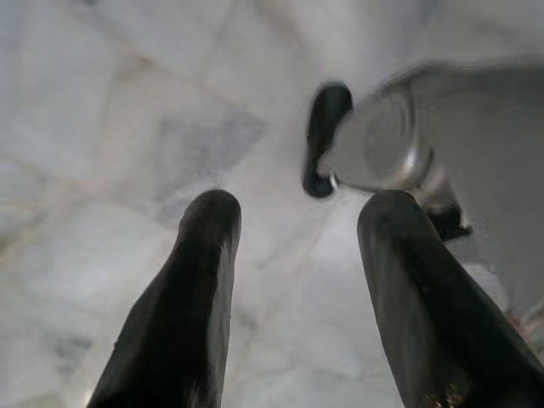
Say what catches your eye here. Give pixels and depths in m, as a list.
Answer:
- silver tube (382, 144): 0.250 m

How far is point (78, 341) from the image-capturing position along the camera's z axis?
2.103 feet

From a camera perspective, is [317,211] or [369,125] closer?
[369,125]

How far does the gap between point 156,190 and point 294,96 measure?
275 mm

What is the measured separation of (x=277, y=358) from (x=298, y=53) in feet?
1.820

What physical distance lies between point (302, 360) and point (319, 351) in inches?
1.52

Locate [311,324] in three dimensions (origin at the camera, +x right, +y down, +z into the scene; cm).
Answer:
(7.2, 22.8, 66.4)

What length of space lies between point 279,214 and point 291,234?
0.043 metres

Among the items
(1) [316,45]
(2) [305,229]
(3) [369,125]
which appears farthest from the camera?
(2) [305,229]

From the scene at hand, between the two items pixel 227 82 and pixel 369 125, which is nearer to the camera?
pixel 369 125

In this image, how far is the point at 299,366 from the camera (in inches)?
26.75

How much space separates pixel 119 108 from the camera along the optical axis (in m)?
0.535

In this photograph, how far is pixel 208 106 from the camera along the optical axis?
1.776 feet

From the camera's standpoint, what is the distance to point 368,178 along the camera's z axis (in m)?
0.265

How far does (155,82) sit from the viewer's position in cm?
52.8

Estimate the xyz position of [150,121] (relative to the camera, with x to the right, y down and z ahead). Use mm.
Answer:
(-197, -136, 543)

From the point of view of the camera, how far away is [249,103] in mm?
543

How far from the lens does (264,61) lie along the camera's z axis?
0.528m
